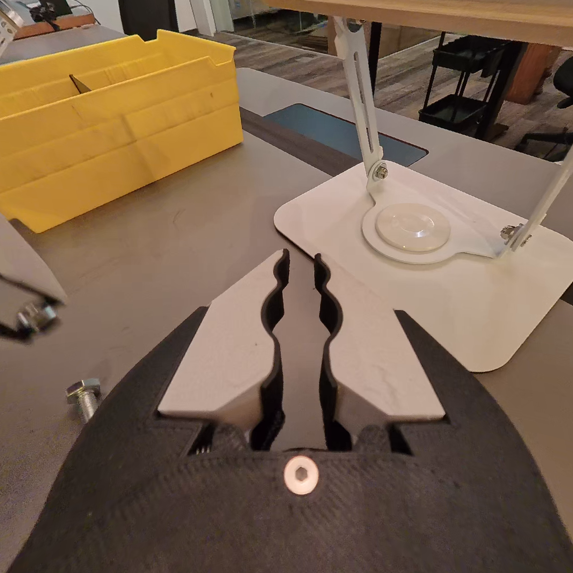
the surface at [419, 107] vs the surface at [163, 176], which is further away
the surface at [419, 107]

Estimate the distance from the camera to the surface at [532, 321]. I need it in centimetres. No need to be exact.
~18 cm

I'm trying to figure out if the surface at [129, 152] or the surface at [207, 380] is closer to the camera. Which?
the surface at [207, 380]

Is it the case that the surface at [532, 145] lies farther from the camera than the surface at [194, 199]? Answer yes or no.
yes

